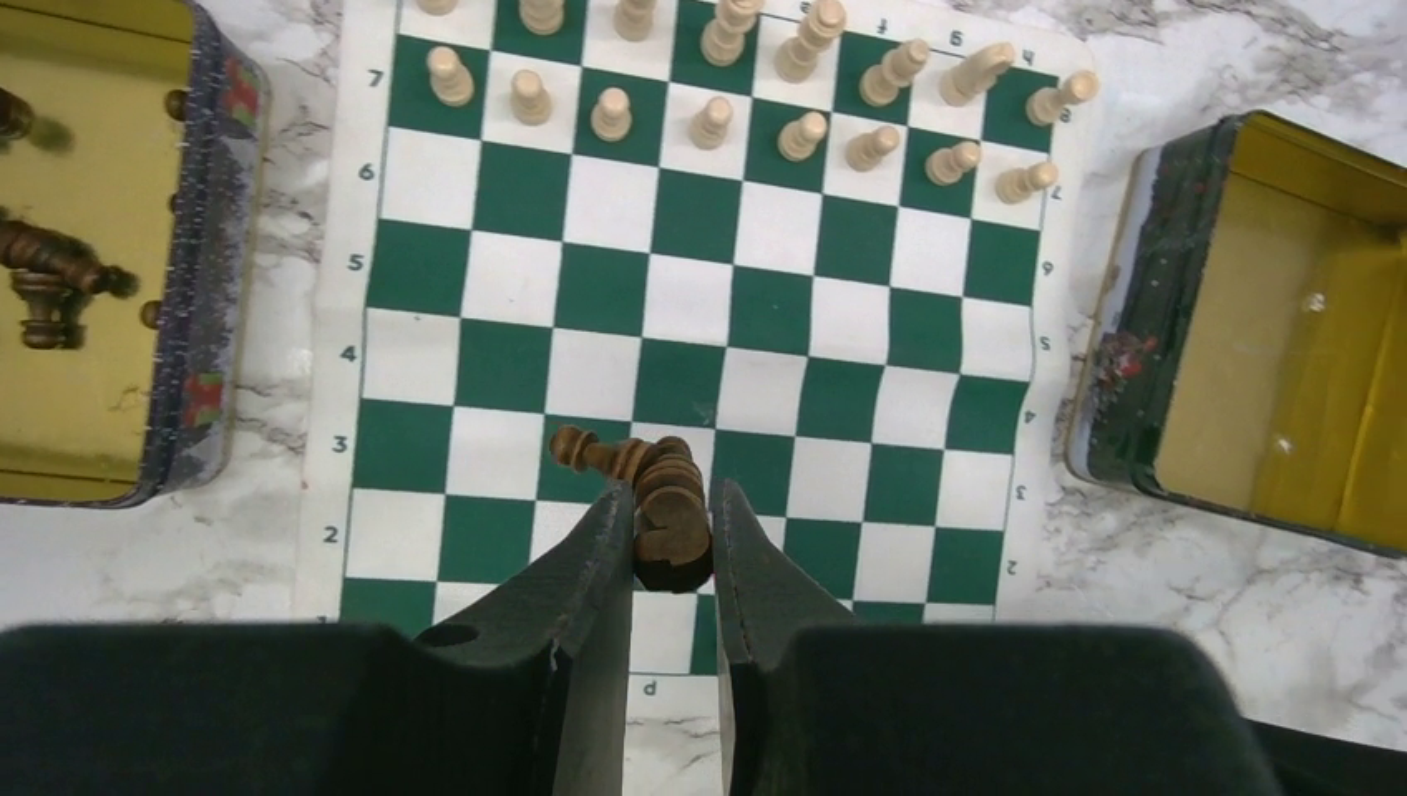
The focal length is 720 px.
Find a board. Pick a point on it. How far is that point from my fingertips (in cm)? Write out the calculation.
Where the fingertips would meet: at (675, 497), depth ≈ 14.9 cm
Board: at (798, 314), depth ≈ 32.2 cm
Ahead = object depth - fingertip depth = 32.2 - 14.9 = 17.3 cm
Right of the fingertips ≈ 4.7 cm
Down from the fingertips ≈ -6.0 cm
Total distance = √(ahead² + right² + down²) = √(17.3² + 4.7² + (-6.0)²) = 18.9 cm
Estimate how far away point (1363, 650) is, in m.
0.395
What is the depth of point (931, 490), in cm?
33.9
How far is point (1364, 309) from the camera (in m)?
0.379
